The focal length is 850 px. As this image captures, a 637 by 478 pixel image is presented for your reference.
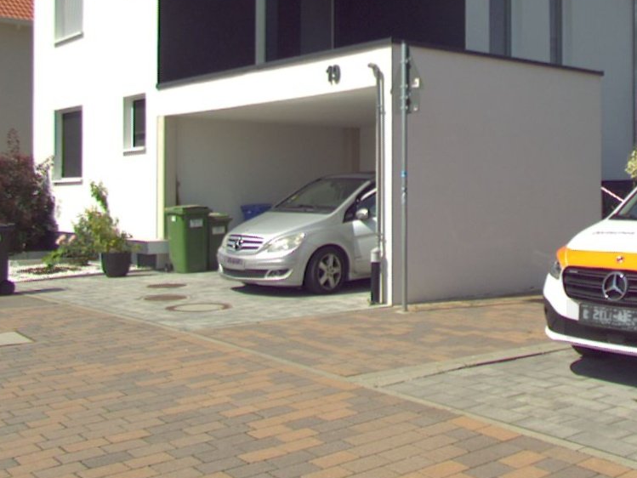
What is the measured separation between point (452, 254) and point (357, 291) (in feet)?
5.41

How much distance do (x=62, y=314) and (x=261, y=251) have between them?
2392 mm

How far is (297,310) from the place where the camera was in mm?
10006

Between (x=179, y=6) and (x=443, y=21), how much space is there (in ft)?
15.2

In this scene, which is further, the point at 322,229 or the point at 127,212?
the point at 127,212

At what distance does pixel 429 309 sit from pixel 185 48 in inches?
285

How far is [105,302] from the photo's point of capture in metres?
10.9

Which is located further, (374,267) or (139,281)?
(139,281)

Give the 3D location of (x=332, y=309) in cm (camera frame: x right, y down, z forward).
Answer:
(17, 78, 992)

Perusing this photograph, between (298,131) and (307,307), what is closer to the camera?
(307,307)

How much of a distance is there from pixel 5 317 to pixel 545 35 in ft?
35.5

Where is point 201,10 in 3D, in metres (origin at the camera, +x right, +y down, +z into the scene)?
(-2.04, -3.92, 14.94)

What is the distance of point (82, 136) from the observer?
17.1 m

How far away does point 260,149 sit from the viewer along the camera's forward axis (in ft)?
51.9

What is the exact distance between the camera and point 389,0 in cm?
1603

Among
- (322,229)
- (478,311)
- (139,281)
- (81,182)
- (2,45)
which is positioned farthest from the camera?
(2,45)

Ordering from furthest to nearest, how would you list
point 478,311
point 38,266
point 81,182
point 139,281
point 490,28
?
point 81,182 → point 38,266 → point 490,28 → point 139,281 → point 478,311

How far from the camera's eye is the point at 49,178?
18482 mm

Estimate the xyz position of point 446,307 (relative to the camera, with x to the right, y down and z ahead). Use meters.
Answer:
(1.55, 0.80, 10.27)

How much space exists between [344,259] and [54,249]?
6713 millimetres

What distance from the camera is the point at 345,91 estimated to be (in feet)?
34.3

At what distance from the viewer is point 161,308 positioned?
1032 centimetres

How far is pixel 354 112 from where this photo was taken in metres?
13.0
